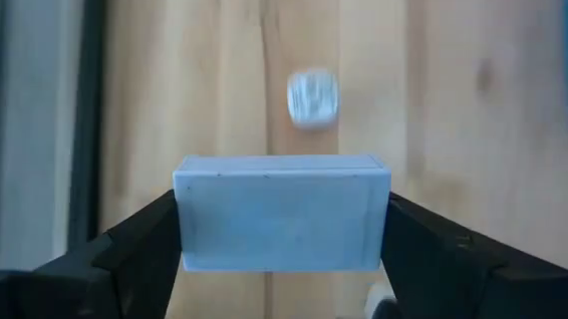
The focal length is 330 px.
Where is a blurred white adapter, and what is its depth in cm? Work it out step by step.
Pixel: (312, 97)
Opposite edges: (287, 99), (339, 99)
Size in pixels = 339 - 287 = 52 px
Actual size ≈ 3.2 cm
Depth = focal length × actual size / size in pixels = 330 × 3.2 / 52 = 20.3 cm
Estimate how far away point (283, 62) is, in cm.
24.2
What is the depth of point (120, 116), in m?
0.269
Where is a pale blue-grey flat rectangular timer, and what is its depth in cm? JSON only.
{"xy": [282, 214], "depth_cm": 9.3}
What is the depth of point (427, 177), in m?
0.217
